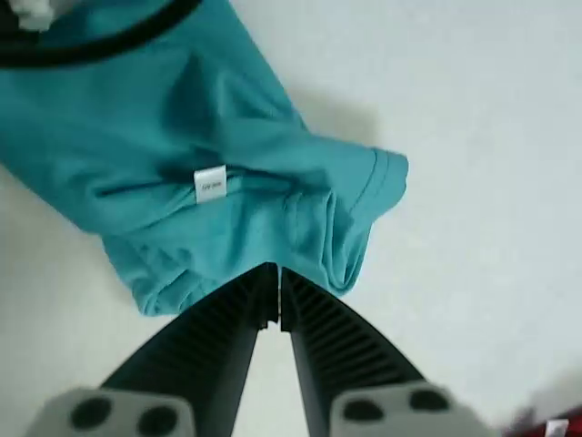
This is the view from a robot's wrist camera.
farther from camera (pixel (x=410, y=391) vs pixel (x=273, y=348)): pixel (x=273, y=348)
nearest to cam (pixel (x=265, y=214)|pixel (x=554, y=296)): pixel (x=265, y=214)
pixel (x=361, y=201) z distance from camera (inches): 7.9
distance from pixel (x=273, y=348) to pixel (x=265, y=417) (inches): 1.6
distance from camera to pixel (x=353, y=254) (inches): 8.6
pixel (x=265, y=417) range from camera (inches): 9.3
